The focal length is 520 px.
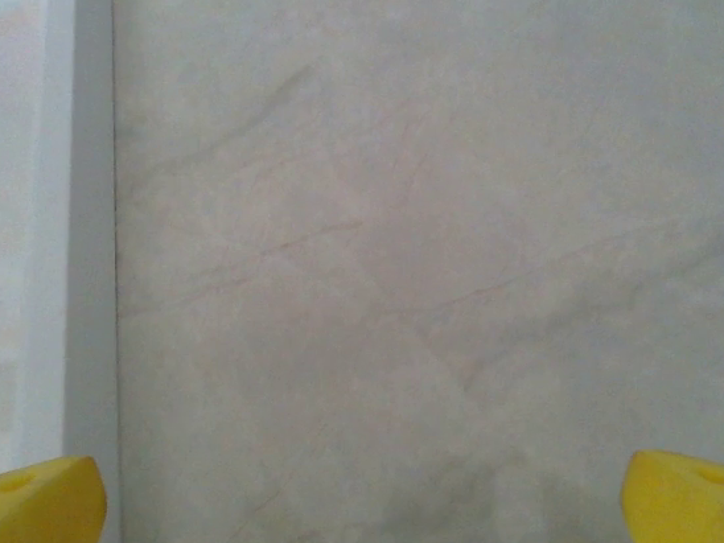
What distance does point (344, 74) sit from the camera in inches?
7.56

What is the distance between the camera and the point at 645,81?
6.86 inches

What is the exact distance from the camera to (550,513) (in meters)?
0.12

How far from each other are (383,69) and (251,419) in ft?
0.43

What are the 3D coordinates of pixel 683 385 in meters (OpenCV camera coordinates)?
(0.083, 0.029, 0.134)

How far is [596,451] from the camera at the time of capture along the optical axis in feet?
0.42

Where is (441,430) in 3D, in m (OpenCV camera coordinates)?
(0.021, 0.042, 0.136)

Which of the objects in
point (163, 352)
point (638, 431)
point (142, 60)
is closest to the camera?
point (638, 431)

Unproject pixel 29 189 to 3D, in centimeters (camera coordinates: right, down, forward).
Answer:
(-12.3, -3.0, 19.0)

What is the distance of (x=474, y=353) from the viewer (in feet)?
0.47

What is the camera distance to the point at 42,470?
0.266ft

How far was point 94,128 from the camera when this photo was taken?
192 mm

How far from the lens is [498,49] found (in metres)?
0.19

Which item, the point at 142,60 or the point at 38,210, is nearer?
the point at 38,210

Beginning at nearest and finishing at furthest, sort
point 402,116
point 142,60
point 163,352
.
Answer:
point 163,352 → point 402,116 → point 142,60

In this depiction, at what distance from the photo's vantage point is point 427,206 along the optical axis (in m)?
0.17

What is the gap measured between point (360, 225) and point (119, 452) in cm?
9.8

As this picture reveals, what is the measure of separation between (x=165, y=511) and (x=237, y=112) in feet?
0.44

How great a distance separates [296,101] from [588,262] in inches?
4.49

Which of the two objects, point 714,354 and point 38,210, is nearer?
point 714,354

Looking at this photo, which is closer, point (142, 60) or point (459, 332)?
point (459, 332)

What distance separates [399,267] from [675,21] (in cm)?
13.2

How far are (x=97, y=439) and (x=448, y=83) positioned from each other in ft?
0.53
